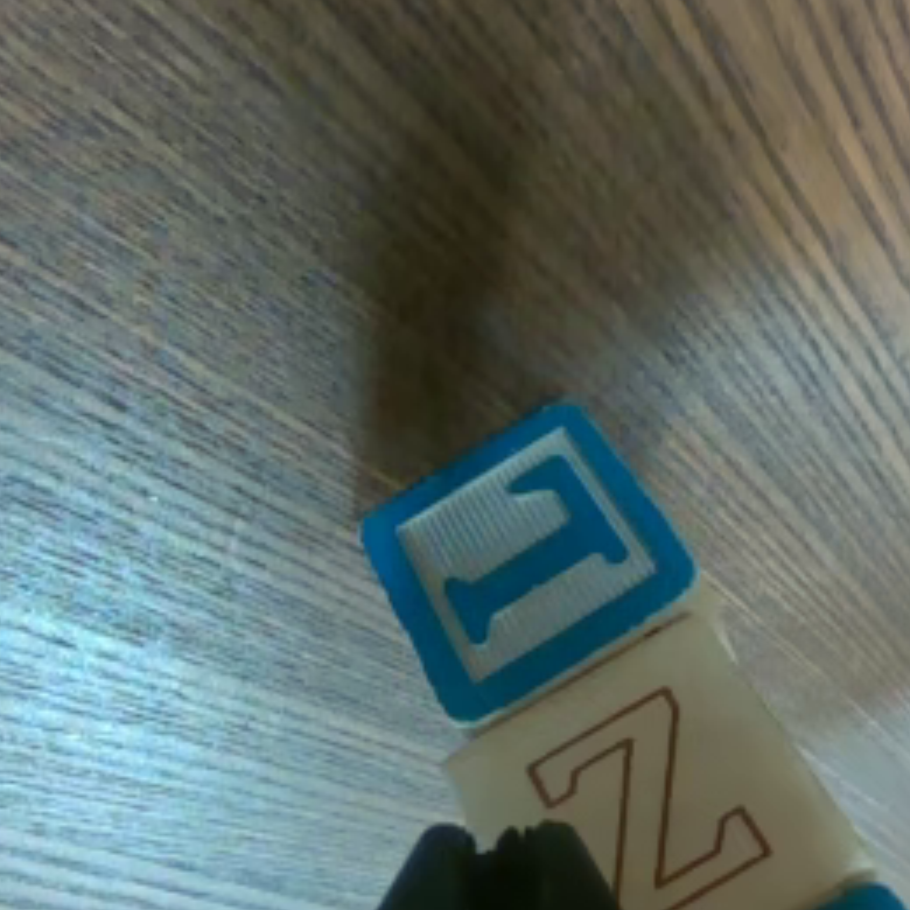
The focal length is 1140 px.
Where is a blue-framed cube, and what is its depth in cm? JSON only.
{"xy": [530, 561], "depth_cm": 11.8}
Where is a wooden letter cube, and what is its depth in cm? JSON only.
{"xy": [649, 757], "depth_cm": 10.7}
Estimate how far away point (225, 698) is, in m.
0.14
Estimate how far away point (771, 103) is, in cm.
11.5
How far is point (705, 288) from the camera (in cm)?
13.0
